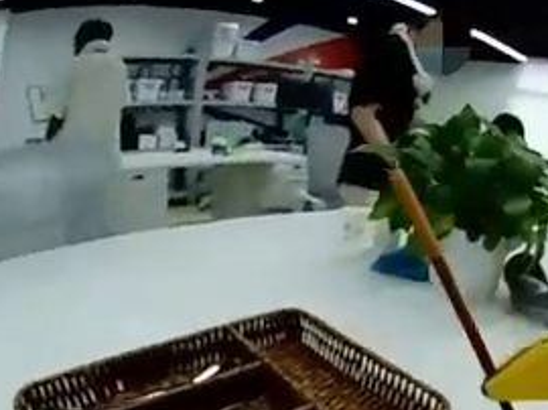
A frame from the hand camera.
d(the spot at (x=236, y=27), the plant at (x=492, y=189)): 147.2 inches
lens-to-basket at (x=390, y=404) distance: 15.0 inches
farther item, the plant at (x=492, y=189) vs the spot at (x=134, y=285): The spot at (x=134, y=285)
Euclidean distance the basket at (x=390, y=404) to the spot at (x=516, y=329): 12.1 inches
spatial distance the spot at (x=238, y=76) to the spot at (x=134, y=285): 139.1 inches
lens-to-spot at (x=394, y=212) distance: 26.6 inches
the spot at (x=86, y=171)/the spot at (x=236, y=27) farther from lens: The spot at (x=236, y=27)
